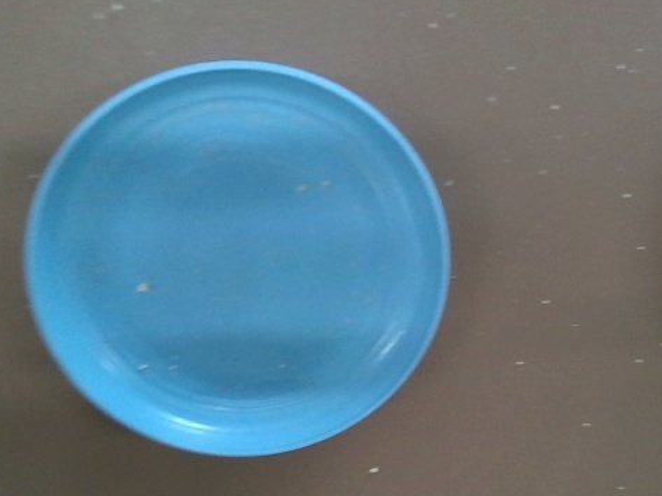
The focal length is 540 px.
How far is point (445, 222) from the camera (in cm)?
28.8
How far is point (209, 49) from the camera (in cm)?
23.8
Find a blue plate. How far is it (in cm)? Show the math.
Location: (239, 262)
Edge pixels: (25, 258), (449, 258)
Size in pixels = 449 - 25 = 424 px
Actual size ~ 19.9 cm
Distance from the camera = focal length * actual size / size in pixels = 540 * 19.9 / 424 = 25.3 cm
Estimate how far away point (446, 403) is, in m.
0.339
